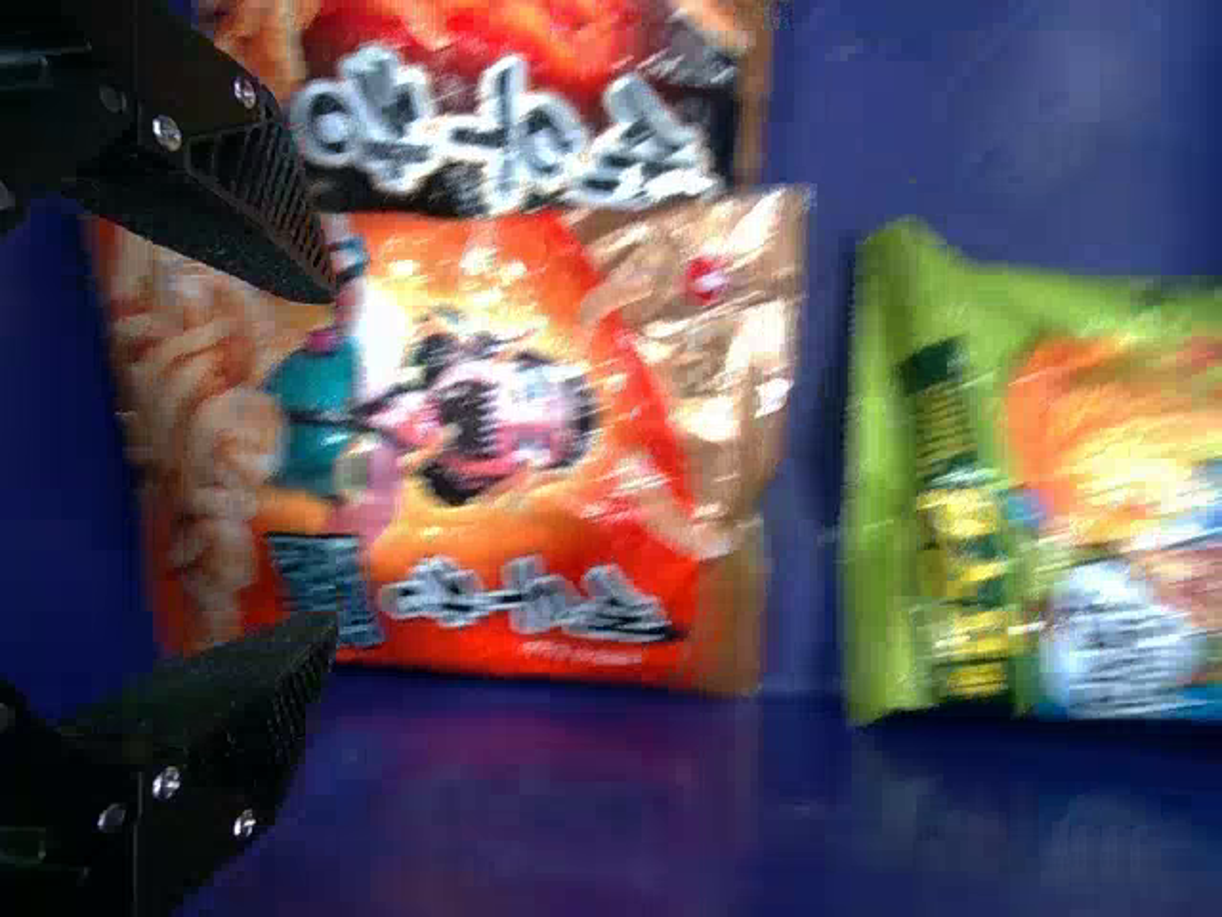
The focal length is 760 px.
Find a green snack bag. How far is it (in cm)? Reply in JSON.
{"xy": [1033, 501], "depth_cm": 22.2}
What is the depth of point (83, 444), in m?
0.258
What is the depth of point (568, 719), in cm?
25.0
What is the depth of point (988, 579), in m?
0.224
